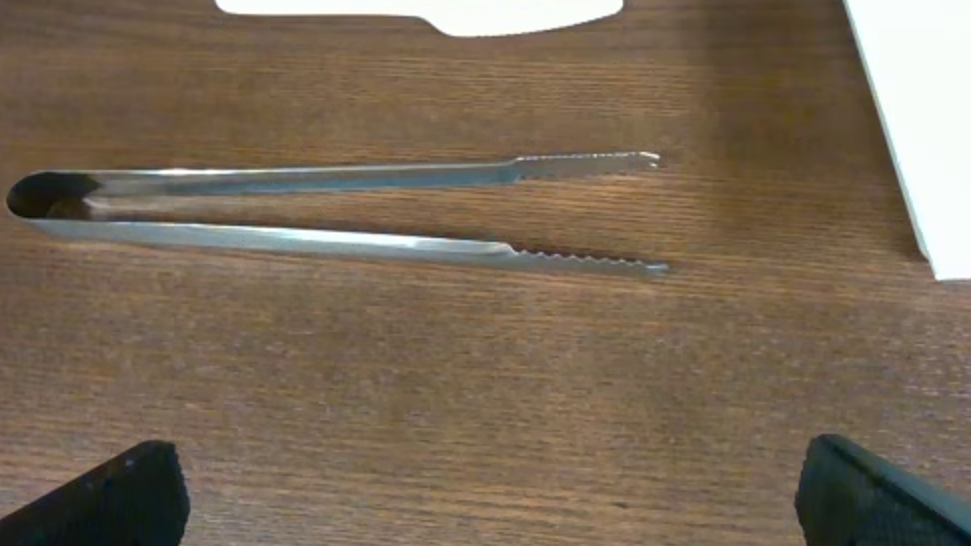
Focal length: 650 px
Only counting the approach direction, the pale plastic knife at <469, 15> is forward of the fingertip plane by 21.0 cm.
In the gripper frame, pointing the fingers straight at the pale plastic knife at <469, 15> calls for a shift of 1.1 cm to the left and 3.9 cm up.
